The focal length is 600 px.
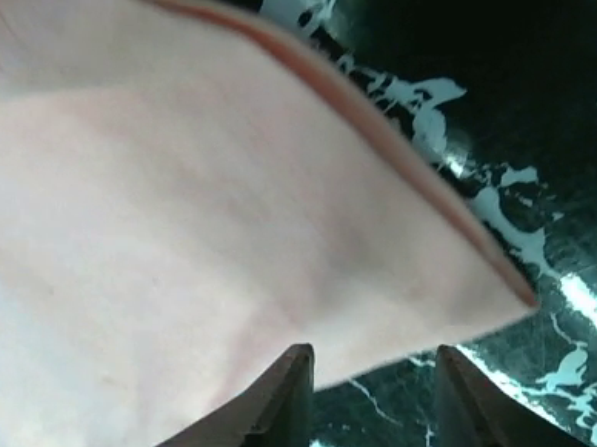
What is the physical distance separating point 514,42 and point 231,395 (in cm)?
14.3

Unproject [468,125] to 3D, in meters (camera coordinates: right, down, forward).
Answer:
(0.035, -0.020, 0.123)

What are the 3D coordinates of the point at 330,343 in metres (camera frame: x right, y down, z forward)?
(0.009, 0.034, 0.170)

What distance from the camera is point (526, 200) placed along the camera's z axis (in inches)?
5.12

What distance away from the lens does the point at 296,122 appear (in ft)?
0.434

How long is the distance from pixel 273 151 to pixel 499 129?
0.162ft

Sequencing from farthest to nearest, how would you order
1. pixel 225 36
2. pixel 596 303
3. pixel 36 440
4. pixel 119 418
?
pixel 36 440
pixel 119 418
pixel 596 303
pixel 225 36

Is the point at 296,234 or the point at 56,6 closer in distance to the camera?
the point at 56,6

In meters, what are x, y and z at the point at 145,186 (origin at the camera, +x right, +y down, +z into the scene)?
(-0.037, -0.009, 0.154)

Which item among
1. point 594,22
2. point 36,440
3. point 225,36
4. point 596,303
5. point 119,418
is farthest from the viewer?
point 36,440

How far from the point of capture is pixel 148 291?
17.9cm

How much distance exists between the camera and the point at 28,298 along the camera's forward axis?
0.638 ft

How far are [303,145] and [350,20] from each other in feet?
0.098

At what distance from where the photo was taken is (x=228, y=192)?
0.487 feet

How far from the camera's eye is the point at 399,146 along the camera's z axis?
130 mm

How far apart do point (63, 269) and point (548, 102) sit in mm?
138

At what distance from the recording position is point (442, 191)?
133 mm

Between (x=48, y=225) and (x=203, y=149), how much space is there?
0.183ft

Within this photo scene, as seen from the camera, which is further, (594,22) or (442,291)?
(442,291)

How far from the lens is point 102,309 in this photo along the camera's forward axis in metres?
0.190

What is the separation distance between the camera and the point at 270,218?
150 millimetres

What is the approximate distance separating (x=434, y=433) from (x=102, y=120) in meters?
0.140
